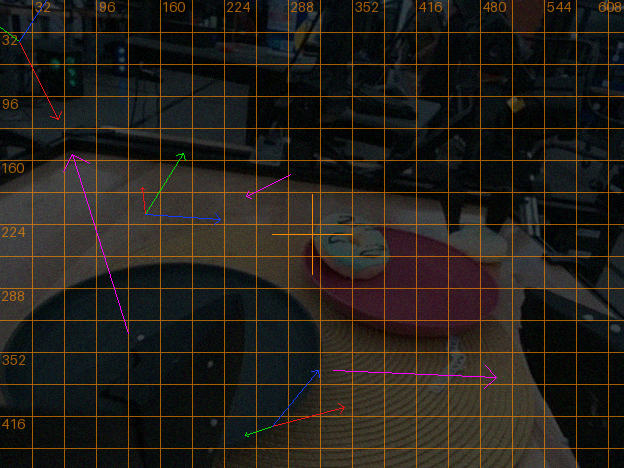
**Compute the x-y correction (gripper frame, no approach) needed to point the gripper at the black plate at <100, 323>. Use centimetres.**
left: 18.3 / down: 12.3

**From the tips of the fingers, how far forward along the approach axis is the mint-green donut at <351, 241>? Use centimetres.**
32.0

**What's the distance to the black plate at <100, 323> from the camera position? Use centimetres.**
32.3

